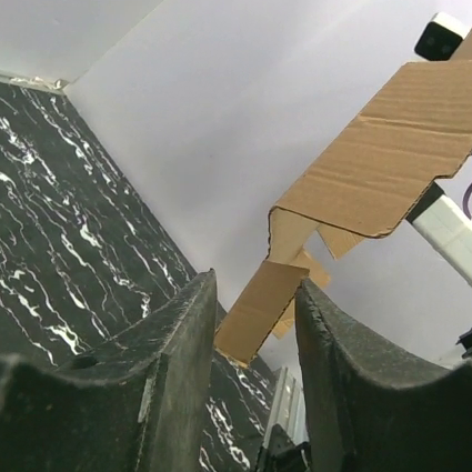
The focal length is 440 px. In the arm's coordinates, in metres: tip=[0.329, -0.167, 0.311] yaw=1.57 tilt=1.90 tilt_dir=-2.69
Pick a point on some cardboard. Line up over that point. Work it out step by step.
Cardboard: pixel (418, 130)
Going straight down, the gripper lands at: (253, 285)
Error right in the picture ~ -0.004 m
Error up in the picture ~ 0.023 m
Picture right, in the arm's axes = (cos(yaw), sin(yaw)) = (cos(1.57), sin(1.57)) = (0.001, 1.000)
Picture up, in the arm's axes = (-sin(yaw), cos(yaw)) = (-1.000, 0.001)
Move = error right * picture right + error up * picture up = -0.004 * (0.001, 1.000) + 0.023 * (-1.000, 0.001) = (-0.023, -0.004) m
Goal = tip + move = (0.329, -0.167) + (-0.023, -0.004) = (0.306, -0.171) m
Distance to move = sqrt((-0.023)**2 + (-0.004)**2) = 0.023 m
Lined up before moving (within 0.02 m)? 0.023 >= 0.02, so no
